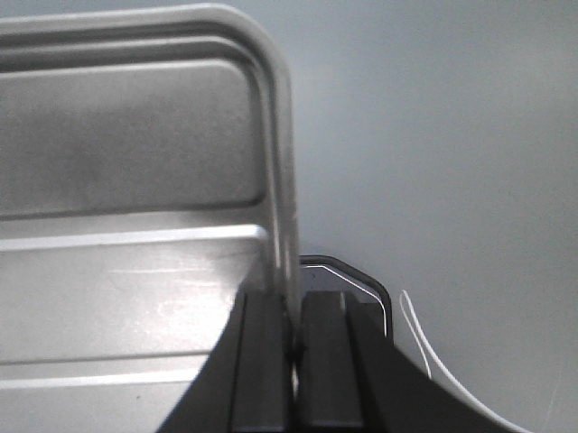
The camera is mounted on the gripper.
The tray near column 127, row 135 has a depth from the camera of 14.2 centimeters.
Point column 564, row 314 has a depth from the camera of 122.3 centimeters.
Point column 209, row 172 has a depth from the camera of 14.4 centimeters.
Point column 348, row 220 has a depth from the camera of 98.8 centimeters.
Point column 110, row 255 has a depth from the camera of 14.6 centimeters.
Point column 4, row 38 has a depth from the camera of 12.2 centimeters.
